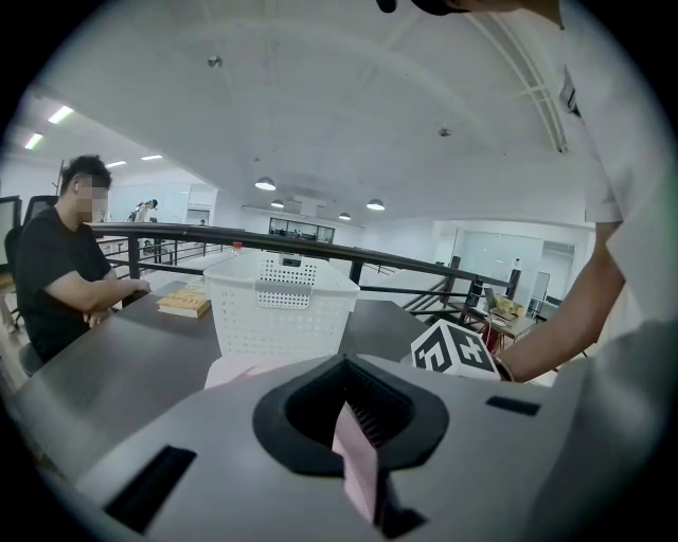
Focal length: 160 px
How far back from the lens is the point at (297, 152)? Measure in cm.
Estimated at 333.0cm.
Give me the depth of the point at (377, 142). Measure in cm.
Somewhere near 269.2cm.
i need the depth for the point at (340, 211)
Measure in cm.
It's 591.8cm away.
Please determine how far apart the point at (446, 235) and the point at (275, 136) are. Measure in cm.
Roughly 522.0cm in a straight line.
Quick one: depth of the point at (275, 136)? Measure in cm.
About 272.3cm.
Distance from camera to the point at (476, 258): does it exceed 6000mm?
Nope.
